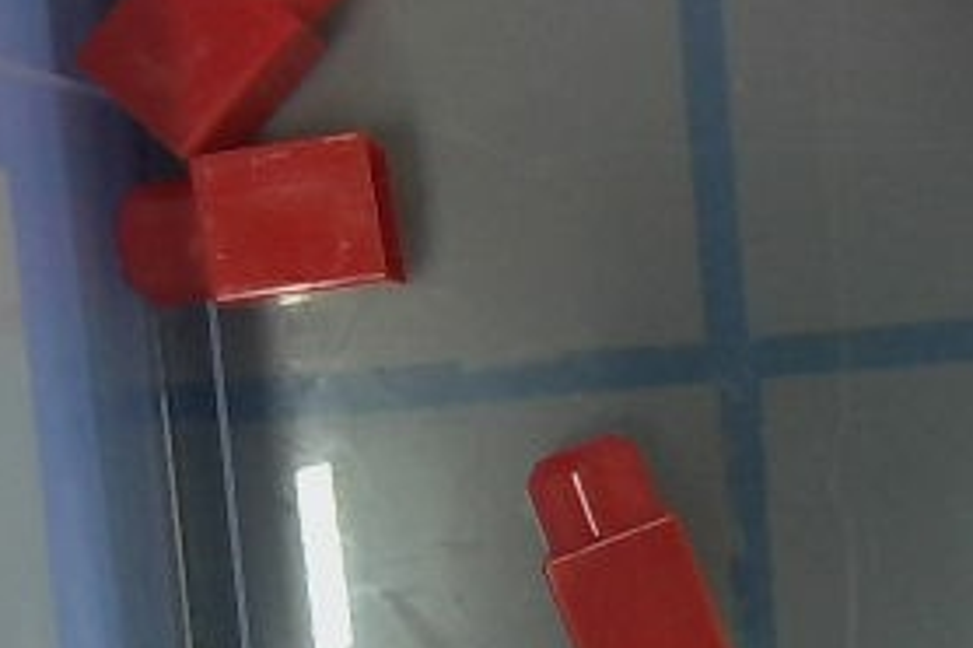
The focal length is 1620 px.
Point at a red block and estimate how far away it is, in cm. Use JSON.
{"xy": [631, 590], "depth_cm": 34.8}
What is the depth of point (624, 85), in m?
0.371
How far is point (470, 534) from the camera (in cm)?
38.4
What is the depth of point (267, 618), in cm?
38.5
